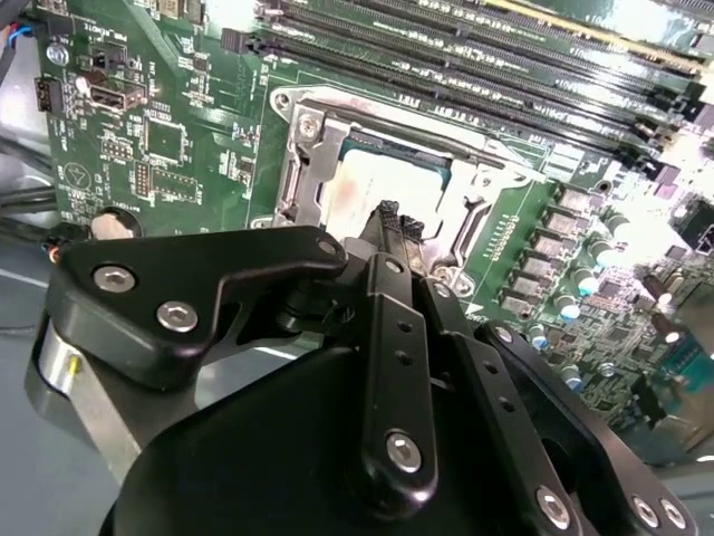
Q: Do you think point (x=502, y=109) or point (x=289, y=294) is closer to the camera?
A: point (x=289, y=294)
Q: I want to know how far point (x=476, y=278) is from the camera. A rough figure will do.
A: 8 inches
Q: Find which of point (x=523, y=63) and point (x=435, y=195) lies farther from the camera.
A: point (x=435, y=195)
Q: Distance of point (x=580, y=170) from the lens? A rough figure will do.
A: 6 inches
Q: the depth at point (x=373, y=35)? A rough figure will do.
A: 6 inches
